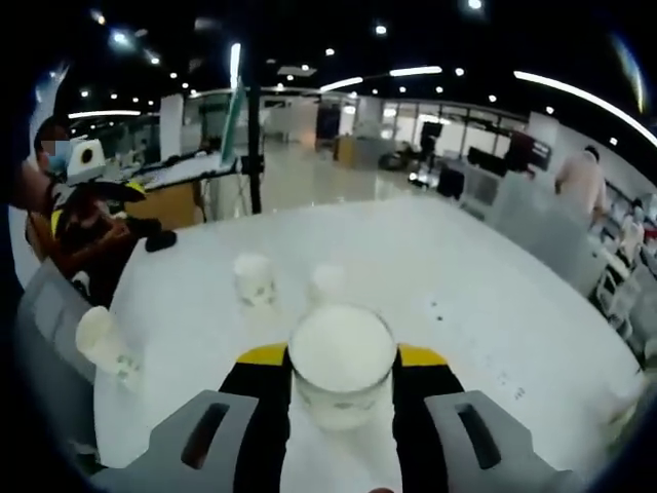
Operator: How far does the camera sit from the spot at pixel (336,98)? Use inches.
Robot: 191.8 in.
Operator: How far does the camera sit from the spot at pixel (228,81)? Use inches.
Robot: 157.5 in.
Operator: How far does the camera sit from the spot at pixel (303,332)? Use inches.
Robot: 3.9 in.
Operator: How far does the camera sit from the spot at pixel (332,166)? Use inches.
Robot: 197.7 in.
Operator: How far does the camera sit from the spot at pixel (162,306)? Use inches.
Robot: 10.7 in.
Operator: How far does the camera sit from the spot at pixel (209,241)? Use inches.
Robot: 17.8 in.
